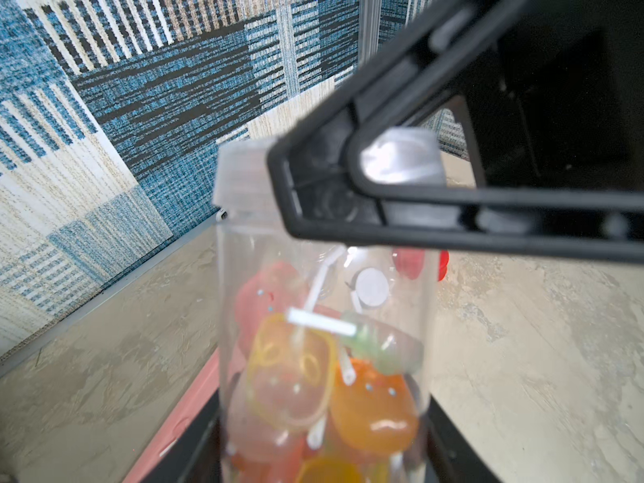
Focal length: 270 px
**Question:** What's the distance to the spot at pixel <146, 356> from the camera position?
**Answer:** Estimated at 0.361 m.

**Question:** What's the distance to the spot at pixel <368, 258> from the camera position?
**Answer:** Estimated at 0.067 m.

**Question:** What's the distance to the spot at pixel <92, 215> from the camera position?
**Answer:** Estimated at 0.393 m.

